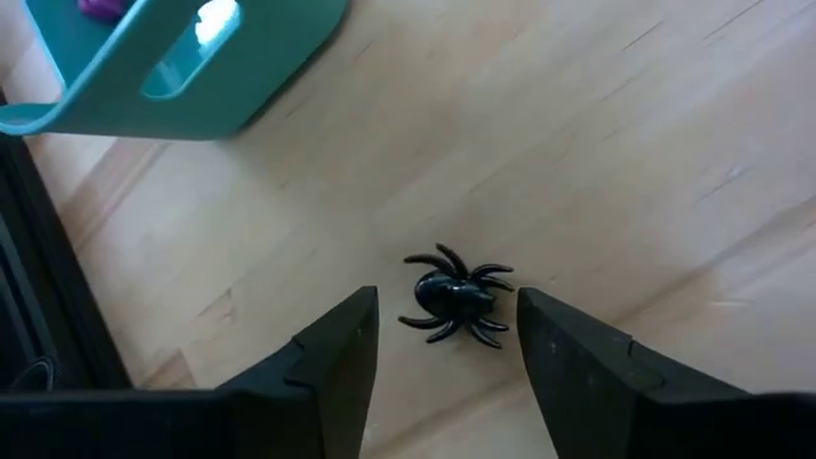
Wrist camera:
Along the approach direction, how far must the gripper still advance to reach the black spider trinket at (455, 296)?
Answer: About 0.3 inches along the axis.
